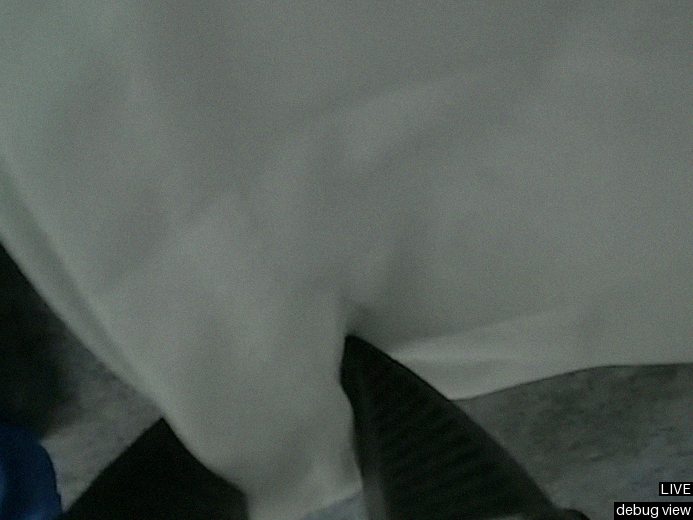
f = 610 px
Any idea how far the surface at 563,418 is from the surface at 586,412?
0.006 m
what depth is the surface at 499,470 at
0.126 m
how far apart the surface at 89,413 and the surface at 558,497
0.160 m
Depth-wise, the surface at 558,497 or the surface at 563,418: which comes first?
The surface at 563,418
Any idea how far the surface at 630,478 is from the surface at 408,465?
0.117 m
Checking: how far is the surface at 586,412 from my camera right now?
0.157 m
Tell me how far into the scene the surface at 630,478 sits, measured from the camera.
0.206 m
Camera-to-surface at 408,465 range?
0.128 m
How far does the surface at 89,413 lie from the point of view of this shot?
0.113 m
